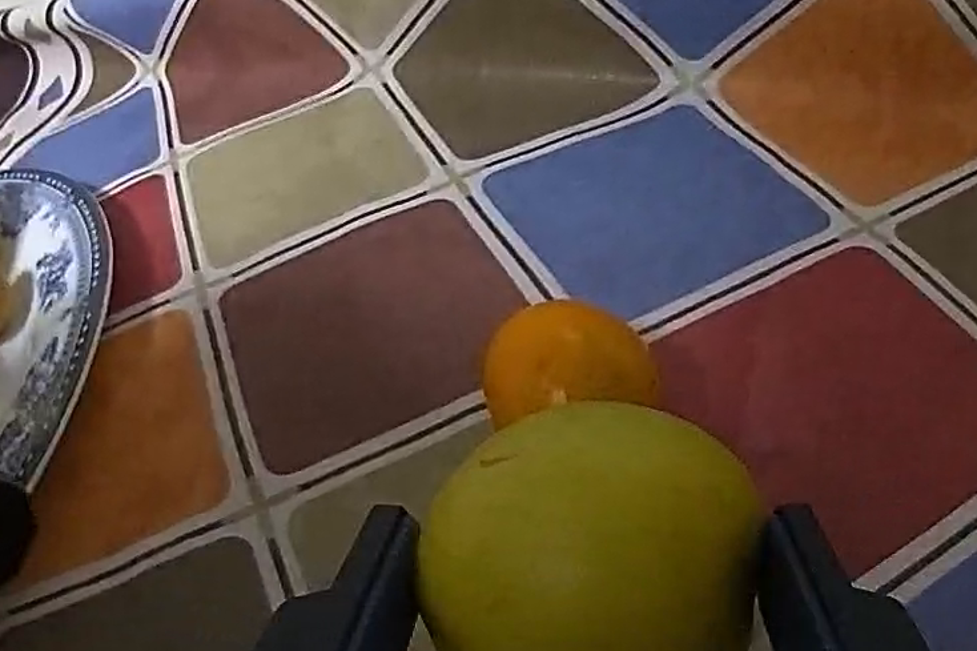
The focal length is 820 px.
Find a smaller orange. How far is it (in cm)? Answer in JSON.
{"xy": [551, 354], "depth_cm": 14.2}
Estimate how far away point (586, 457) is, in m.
0.103
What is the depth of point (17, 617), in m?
0.136
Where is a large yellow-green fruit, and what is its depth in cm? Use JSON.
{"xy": [588, 553], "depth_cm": 9.5}
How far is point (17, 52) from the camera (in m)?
0.308
